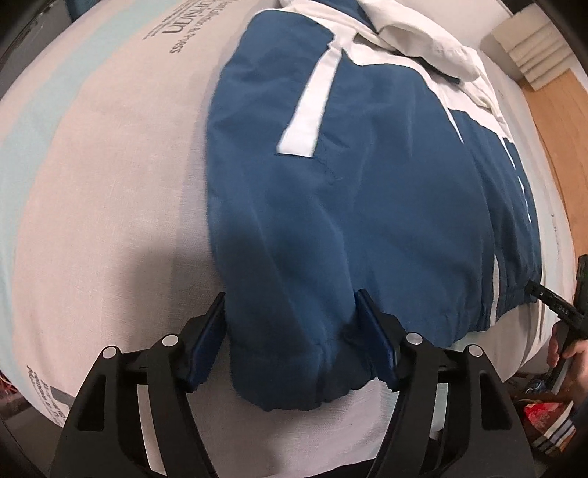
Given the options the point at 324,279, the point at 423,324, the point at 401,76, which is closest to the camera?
the point at 324,279

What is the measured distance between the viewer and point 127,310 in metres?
0.094

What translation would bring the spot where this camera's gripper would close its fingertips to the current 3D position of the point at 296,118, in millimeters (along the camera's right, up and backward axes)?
(3, 117, -2)

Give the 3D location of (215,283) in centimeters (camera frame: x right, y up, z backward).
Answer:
(-3.9, -2.1, -11.0)

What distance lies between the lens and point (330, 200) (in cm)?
12.3

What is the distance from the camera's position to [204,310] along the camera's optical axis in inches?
4.14

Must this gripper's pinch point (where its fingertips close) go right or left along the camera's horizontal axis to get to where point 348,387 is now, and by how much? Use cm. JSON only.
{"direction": "right", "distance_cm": 2.9}

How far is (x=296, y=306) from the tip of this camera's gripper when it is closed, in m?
0.037

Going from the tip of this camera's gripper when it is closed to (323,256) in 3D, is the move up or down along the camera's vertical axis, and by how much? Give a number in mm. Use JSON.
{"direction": "up", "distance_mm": 29}

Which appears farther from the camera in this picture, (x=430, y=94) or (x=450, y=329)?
(x=430, y=94)

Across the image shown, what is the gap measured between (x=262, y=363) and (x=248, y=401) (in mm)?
29

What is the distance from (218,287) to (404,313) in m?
0.110

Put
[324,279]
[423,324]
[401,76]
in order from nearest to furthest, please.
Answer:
1. [324,279]
2. [423,324]
3. [401,76]

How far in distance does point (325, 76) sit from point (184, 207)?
5.85 inches

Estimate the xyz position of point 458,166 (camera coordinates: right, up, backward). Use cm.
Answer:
(15.4, 7.0, -15.7)

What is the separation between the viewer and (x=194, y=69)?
133 millimetres

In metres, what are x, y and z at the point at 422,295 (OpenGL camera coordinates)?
(0.086, -0.034, -0.127)

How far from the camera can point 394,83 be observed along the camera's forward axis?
0.508 feet

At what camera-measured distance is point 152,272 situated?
102 millimetres

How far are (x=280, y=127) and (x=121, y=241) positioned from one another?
11.6cm

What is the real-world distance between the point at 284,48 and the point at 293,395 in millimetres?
238

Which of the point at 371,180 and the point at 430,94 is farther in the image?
the point at 430,94

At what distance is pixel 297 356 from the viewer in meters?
0.088

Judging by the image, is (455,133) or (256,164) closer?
(256,164)

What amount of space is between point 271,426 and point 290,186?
0.136m

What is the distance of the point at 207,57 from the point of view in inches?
5.48

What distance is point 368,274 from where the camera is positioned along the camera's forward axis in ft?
0.406
